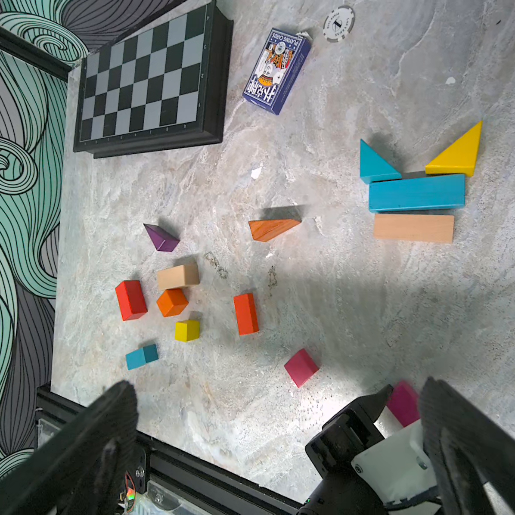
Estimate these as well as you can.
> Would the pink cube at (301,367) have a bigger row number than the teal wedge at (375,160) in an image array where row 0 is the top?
yes
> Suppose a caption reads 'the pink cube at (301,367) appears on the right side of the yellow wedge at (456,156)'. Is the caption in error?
yes
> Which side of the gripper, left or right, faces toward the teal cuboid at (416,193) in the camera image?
right
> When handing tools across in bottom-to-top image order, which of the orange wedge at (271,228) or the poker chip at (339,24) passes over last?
the poker chip
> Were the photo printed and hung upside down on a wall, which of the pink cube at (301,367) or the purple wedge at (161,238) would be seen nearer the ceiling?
the pink cube
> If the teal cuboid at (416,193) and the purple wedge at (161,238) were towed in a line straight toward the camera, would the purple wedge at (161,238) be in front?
no
